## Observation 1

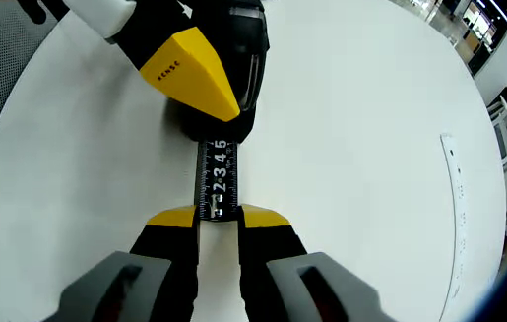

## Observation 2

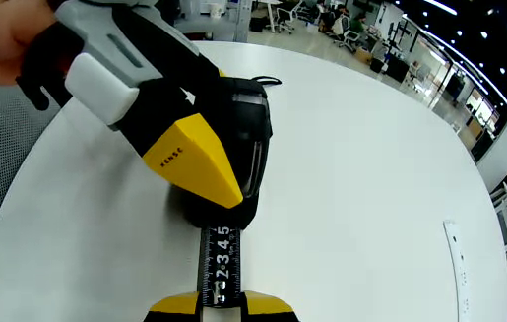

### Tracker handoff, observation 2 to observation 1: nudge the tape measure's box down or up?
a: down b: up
b: up

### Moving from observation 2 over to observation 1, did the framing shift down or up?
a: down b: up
a: down

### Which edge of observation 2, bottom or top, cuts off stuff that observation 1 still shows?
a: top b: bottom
b: bottom

